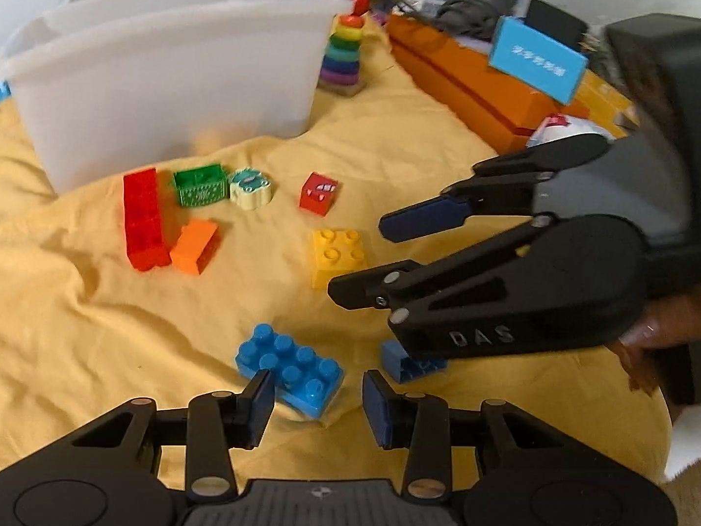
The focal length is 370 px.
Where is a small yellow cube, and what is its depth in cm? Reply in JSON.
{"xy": [338, 251], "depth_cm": 20.2}
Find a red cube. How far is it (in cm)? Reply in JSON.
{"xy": [319, 189], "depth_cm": 23.4}
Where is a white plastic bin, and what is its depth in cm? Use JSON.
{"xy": [120, 81], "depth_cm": 17.9}
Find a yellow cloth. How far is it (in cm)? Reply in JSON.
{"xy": [43, 328], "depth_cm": 16.8}
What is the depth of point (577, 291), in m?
0.08
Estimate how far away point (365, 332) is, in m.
0.20
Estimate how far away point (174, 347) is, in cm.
17.6
